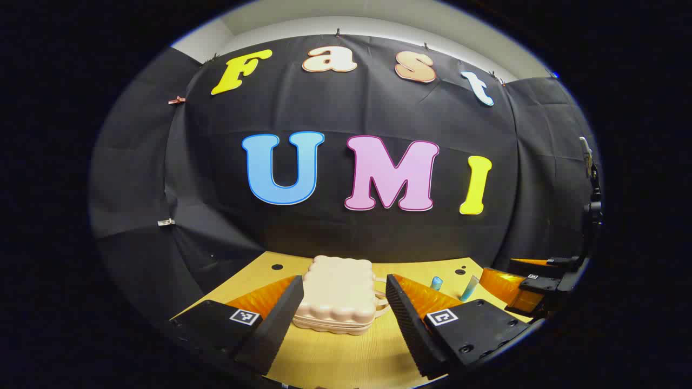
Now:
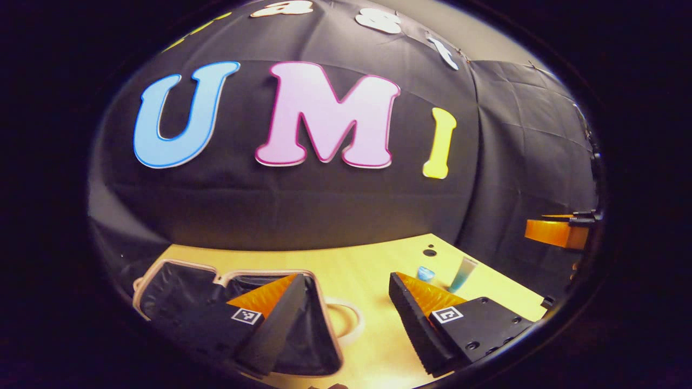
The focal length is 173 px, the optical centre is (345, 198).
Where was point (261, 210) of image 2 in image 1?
[344, 235]
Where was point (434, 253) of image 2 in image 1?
[464, 272]
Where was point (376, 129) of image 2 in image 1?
[422, 184]
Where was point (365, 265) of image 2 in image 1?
[408, 277]
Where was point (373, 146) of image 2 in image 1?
[418, 196]
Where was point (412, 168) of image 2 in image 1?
[450, 208]
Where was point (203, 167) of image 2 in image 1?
[306, 206]
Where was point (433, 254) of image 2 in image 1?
[462, 273]
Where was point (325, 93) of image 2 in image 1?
[385, 162]
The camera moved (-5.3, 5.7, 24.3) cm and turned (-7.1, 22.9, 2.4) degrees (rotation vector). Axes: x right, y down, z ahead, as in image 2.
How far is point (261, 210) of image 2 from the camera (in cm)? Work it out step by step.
In image 1: (344, 235)
Lens distortion: too large to triangulate
Estimated depth ≈ 42.2 cm
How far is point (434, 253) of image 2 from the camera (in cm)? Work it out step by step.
In image 1: (464, 272)
Lens distortion: too large to triangulate
Estimated depth ≈ 56.9 cm
